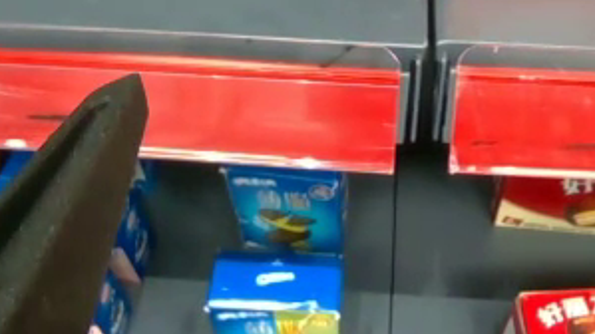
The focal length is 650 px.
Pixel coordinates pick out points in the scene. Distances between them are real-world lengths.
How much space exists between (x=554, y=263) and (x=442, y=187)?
131 mm

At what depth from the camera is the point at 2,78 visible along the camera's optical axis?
0.814 ft

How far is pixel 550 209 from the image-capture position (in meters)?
0.614

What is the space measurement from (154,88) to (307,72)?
57 mm

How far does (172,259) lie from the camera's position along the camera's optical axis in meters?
0.646

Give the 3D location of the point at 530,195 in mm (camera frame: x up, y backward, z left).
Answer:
(-27, -604, -221)

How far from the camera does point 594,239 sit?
2.049 ft

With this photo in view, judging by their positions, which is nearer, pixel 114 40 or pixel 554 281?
pixel 114 40

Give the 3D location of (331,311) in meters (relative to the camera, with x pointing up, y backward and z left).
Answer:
(-0.104, -0.480, -0.026)

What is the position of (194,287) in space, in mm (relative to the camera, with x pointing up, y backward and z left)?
(-111, -629, 95)

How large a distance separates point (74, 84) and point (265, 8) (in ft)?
0.248

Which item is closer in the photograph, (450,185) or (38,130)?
(38,130)

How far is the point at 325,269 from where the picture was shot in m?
0.495

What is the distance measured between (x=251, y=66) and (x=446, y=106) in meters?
0.071

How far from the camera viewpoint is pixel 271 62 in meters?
0.234

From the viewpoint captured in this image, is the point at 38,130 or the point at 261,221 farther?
the point at 261,221

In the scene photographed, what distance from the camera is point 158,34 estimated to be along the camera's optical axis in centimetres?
24.1

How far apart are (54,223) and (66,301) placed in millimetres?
11

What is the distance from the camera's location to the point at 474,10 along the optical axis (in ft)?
0.762

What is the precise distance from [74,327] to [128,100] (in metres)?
0.039

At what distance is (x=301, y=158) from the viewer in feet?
0.819
